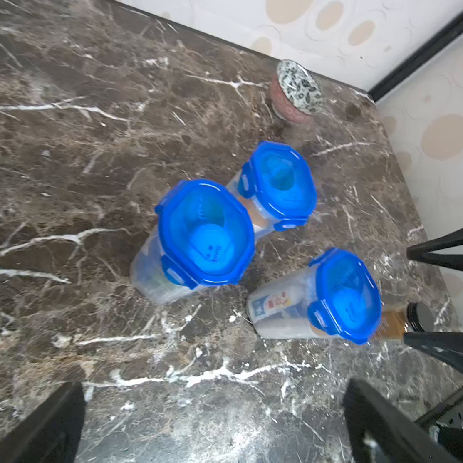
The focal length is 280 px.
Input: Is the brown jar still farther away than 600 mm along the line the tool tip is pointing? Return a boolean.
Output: false
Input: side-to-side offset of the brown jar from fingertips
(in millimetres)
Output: 284 right
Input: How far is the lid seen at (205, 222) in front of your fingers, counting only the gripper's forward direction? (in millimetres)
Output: 149
